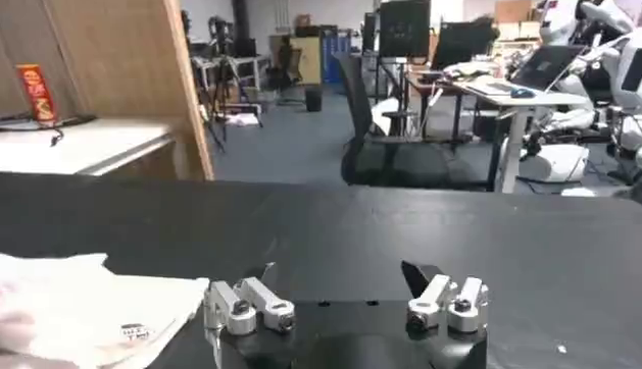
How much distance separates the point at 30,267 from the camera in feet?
1.375

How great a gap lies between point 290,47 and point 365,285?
653.5 cm

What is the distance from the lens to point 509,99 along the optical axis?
54.59 inches

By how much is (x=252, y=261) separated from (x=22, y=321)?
0.231 m

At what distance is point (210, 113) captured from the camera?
4.505 m

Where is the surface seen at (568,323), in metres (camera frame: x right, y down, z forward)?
(0.239, 0.135, 0.313)

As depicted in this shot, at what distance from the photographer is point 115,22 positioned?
4.599 ft

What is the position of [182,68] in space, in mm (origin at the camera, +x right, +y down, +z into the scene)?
(-447, -372, 1075)

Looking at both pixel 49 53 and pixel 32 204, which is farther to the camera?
pixel 49 53

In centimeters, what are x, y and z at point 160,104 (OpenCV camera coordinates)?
(-74.1, -36.9, 154.2)

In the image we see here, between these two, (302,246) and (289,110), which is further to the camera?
(289,110)

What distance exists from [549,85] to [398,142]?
0.731 m

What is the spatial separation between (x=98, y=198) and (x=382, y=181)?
1246 millimetres

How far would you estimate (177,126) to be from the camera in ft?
4.179

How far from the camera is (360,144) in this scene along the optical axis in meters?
1.671

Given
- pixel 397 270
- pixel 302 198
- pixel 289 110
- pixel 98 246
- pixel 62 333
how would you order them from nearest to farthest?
pixel 62 333
pixel 397 270
pixel 98 246
pixel 302 198
pixel 289 110

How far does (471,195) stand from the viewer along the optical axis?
1.911ft

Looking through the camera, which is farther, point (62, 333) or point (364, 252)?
point (364, 252)

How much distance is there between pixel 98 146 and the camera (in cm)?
101.5

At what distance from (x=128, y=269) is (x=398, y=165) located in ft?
4.464

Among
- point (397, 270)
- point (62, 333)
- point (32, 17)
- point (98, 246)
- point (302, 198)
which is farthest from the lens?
point (32, 17)

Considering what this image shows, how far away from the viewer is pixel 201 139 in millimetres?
1196

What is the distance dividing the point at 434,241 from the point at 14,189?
2.722 ft
